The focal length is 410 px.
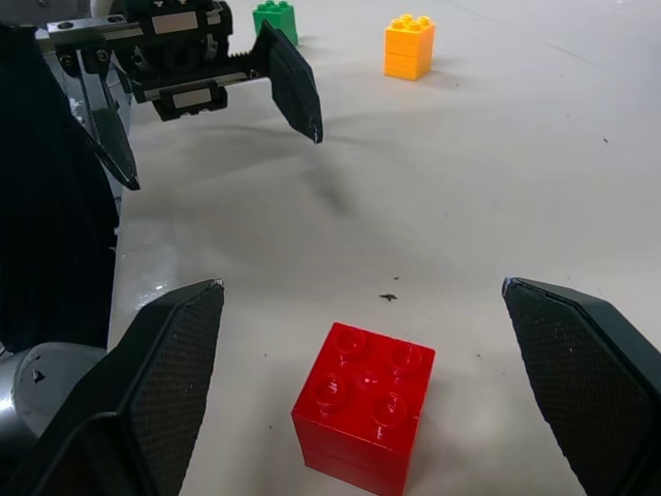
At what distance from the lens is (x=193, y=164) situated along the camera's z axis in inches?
10.29

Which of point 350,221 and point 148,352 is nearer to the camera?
point 148,352

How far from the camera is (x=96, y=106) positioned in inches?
6.41

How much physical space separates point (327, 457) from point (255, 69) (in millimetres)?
189

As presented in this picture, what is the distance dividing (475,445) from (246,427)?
0.233ft

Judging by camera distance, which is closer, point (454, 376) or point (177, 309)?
point (177, 309)

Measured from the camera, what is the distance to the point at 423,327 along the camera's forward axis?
15.8 cm

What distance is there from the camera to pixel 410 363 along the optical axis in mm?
110

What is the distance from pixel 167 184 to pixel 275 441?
0.175 meters

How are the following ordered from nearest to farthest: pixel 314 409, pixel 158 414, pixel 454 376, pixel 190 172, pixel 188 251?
pixel 158 414 → pixel 314 409 → pixel 454 376 → pixel 188 251 → pixel 190 172

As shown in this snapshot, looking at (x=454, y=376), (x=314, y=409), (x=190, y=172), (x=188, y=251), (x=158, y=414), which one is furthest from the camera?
(x=190, y=172)

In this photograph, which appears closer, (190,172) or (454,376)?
(454,376)

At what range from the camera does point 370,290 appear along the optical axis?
6.85 inches

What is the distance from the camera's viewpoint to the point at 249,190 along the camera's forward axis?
0.776 feet

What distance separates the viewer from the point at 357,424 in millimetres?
100

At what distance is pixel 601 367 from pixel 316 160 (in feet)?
0.684

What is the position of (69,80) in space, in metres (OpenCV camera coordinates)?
(-0.105, -0.069, 0.167)

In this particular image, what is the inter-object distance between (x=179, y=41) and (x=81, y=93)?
0.051 m

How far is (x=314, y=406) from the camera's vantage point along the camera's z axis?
104mm

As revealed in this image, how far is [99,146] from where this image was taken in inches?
5.97

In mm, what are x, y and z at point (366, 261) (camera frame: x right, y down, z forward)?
(19, 7, 187)

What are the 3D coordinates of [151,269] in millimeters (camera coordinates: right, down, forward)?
(-83, 10, 194)
